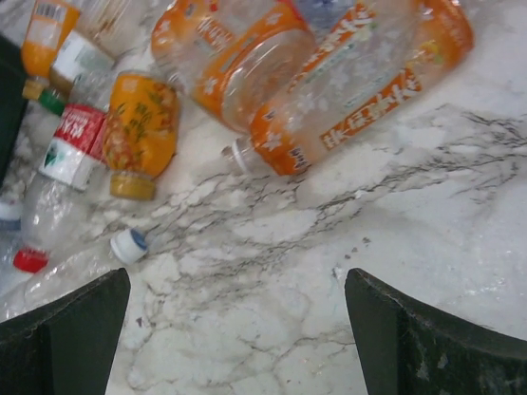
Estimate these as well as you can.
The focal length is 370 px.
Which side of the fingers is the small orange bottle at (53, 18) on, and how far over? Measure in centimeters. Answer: left: 21.8 centimeters
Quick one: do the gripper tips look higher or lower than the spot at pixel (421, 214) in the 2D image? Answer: lower
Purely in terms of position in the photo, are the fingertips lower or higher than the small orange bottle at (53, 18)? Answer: lower
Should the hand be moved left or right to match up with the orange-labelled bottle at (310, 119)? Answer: right
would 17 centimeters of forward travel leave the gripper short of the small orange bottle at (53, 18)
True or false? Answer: true
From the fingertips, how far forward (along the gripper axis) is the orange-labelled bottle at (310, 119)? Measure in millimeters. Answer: 152 millimeters
